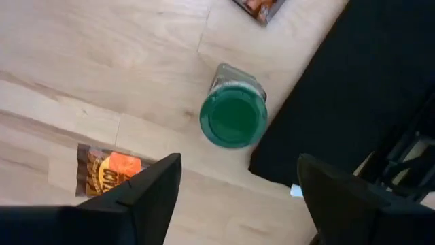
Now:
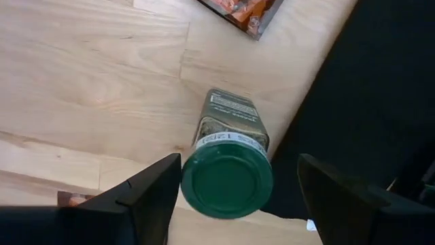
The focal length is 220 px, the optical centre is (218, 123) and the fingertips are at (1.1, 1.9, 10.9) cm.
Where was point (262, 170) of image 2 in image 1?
[260, 110]
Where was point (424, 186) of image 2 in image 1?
[388, 162]
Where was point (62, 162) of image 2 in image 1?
[87, 117]
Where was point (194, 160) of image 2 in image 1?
[212, 98]
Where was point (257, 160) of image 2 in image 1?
[257, 103]
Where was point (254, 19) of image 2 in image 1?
[264, 8]
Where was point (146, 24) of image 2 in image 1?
[175, 3]
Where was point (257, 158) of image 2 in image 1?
[257, 102]
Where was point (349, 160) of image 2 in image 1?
[332, 134]
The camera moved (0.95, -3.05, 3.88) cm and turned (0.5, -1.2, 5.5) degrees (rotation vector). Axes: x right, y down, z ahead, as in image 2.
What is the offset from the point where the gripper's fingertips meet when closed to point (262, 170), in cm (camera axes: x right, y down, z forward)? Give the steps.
Same point in image 1: (260, 110)
Lens distortion: small
Without the rotation = (260, 110) rotated by (-0.5, 1.2, -5.5) degrees = (263, 108)
Disparity in y = 108 - 170 = -62 px
Pixels from centre = 108 - 123 = -15 px
Depth = (focal length · move down - pixels from centre · move ahead) / disparity = (220 · (-3.05) - (-15) · 3.88) / (-62) = (-671 - (-58.2)) / (-62) = -612.8 / (-62) = 9.9 cm
Right of the camera = (x - centre x) · depth / focal length = (262 - 218) · 9.9 / 220 = 2.0 cm
Down from the camera = (y - centre y) · depth / focal length = (170 - 123) · 9.9 / 220 = 2.1 cm
Offset = (right, down, depth) - fingertips = (2.0, 2.1, 9.9) - (1.1, 1.9, 10.9) = (0.9, 0.2, -1.0) cm
Between the fingers? yes
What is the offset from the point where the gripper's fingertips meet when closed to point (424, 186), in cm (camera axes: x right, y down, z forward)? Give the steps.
Same point in image 1: (388, 162)
Lens distortion: small
Without the rotation = (388, 162) rotated by (-0.5, 1.2, -5.5) degrees = (399, 148)
Disparity in y = 148 - 186 = -38 px
Pixels from centre = 148 - 123 = 25 px
Depth = (focal length · move down - pixels from centre · move ahead) / disparity = (220 · (-3.05) - 25 · 3.88) / (-38) = (-671 - 97) / (-38) = -768 / (-38) = 20.2 cm
Right of the camera ≈ 19.1 cm
Down from the camera ≈ 5.9 cm
Offset = (right, down, depth) - fingertips = (19.1, 5.9, 20.2) - (1.1, 1.9, 10.9) = (18.0, 4.0, 9.3) cm
Between the fingers? no
